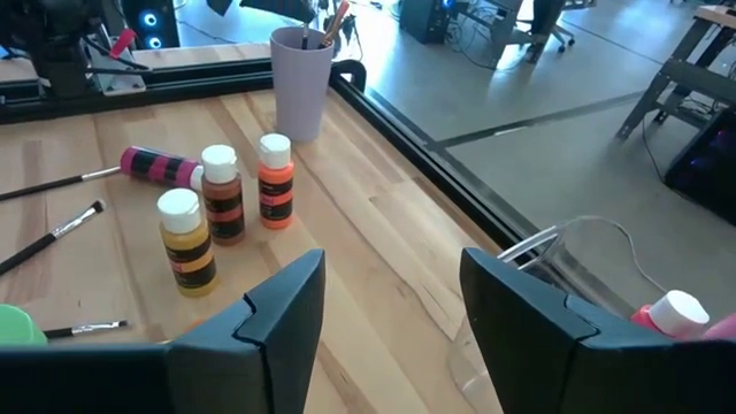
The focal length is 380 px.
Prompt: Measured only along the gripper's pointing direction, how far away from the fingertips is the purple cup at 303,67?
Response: 37.4 cm

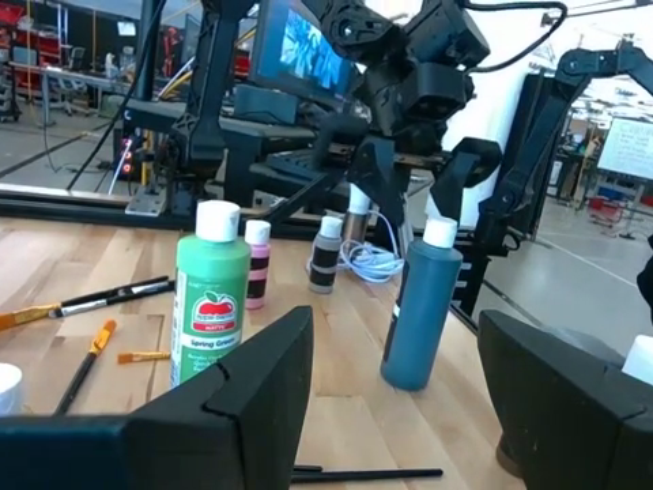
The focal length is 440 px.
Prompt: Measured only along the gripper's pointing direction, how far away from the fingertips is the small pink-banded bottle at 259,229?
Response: 38.0 cm

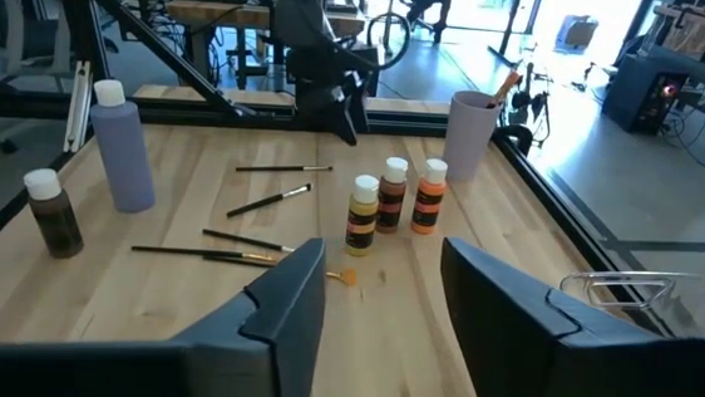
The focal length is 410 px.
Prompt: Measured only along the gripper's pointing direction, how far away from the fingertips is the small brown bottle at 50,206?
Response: 28.3 cm

